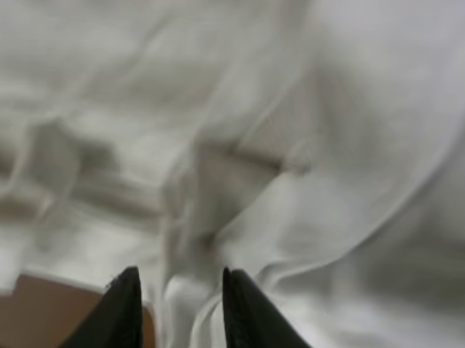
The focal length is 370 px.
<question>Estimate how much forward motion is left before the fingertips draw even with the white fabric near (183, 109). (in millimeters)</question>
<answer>32 millimeters</answer>
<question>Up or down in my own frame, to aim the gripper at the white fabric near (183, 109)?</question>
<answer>up</answer>
